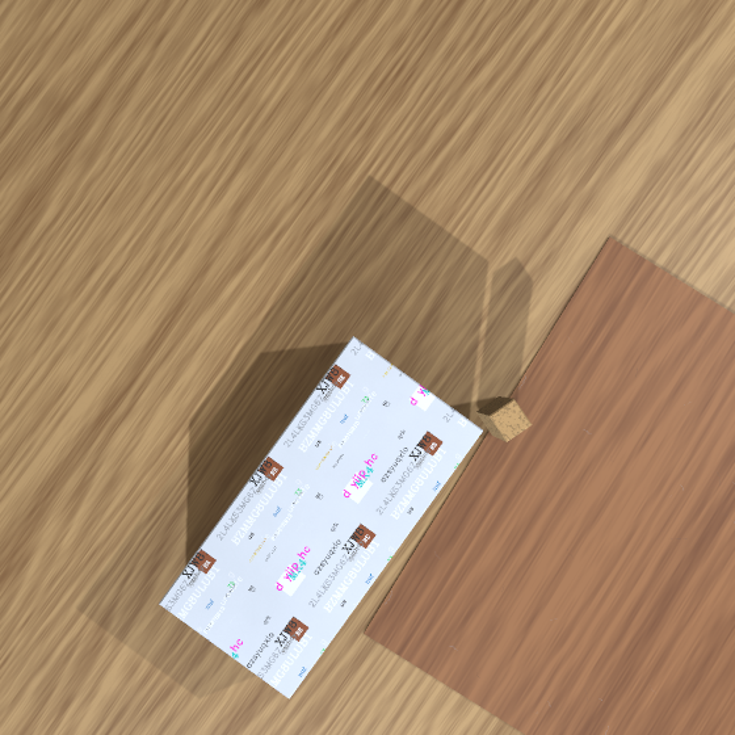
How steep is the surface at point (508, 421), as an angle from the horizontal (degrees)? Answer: 0°
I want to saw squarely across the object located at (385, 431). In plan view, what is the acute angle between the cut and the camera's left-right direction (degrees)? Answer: 36°
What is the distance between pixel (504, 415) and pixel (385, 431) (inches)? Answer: 2.7 inches
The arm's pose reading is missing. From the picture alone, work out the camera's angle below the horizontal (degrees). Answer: 89°
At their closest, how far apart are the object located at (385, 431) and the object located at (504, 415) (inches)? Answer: 0.3 inches
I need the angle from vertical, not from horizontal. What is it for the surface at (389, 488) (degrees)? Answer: 90°
